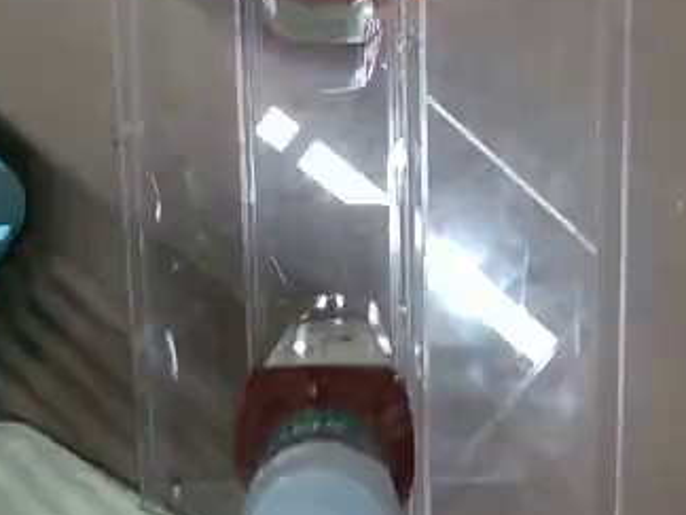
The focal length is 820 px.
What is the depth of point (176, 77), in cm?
45.6
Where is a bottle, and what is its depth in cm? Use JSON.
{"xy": [327, 418], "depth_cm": 24.5}
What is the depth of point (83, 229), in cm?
46.8
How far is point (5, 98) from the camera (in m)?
0.458
